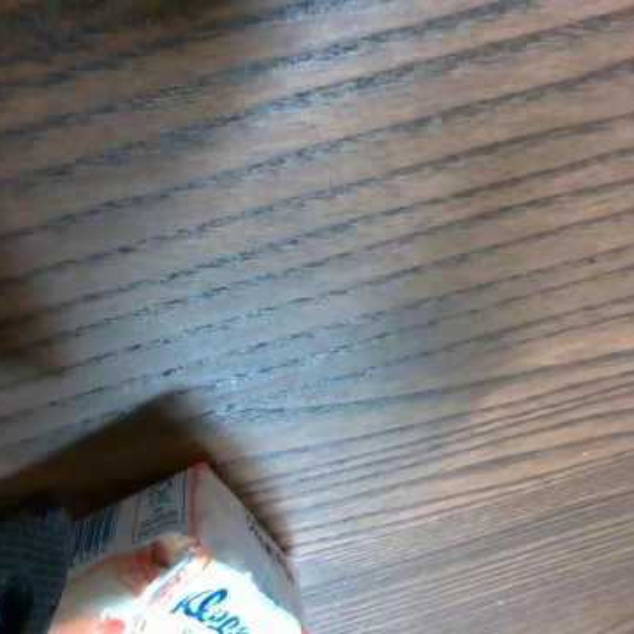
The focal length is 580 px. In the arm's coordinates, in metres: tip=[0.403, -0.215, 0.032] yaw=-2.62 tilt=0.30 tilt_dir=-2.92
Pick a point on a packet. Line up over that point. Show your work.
Packet: at (178, 571)
Spot straight below the gripper: (306, 384)
Offset right in the image ~ -0.032 m
Offset up in the image ~ -0.019 m
Image right, in the arm's axes = (cos(yaw), sin(yaw)) = (cos(-2.62), sin(-2.62)) = (-0.867, -0.498)
Image up, in the arm's axes = (-sin(yaw), cos(yaw)) = (0.498, -0.867)
Move = offset right * image right + offset up * image up = -0.032 * (-0.867, -0.498) + (-0.019) * (0.498, -0.867) = (0.018, 0.032) m
Target = tip + move = (0.403, -0.215) + (0.018, 0.032) = (0.421, -0.183) m
Distance to move = sqrt(0.018**2 + 0.032**2) = 0.037 m
Lined up already (within 0.02 m)? 0.037 >= 0.02, so no
